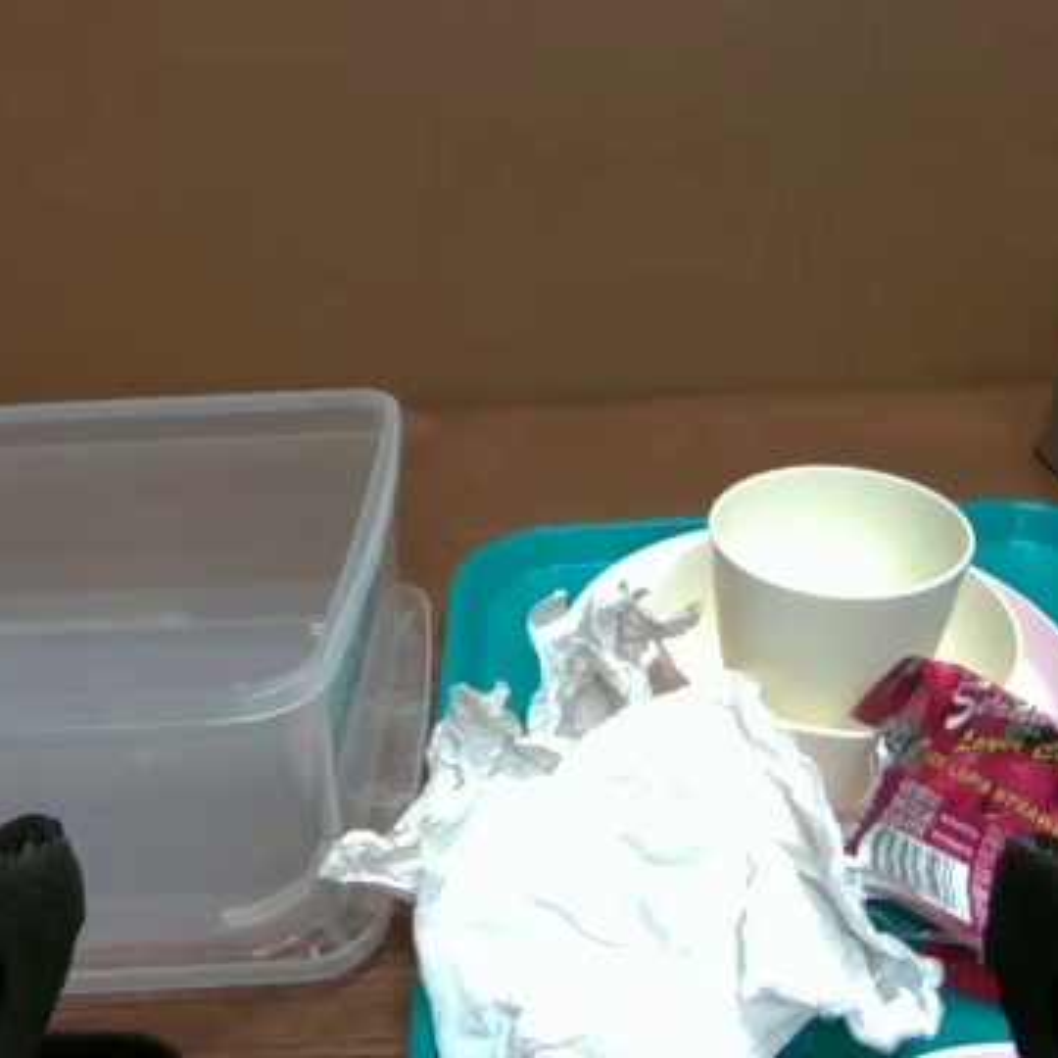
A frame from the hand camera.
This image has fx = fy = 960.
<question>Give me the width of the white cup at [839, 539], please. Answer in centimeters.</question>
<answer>6.6 cm.</answer>
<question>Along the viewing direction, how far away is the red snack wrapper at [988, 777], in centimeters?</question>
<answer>25.8 cm.</answer>
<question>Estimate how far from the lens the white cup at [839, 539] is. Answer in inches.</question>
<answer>12.0 in.</answer>
